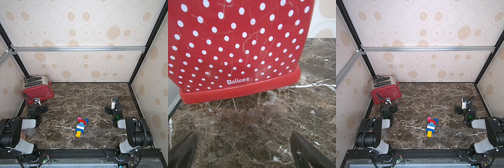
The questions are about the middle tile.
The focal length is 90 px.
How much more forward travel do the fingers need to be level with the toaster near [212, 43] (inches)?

Roughly 2.8 in.

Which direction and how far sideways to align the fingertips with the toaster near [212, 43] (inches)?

Left by 1.6 in.

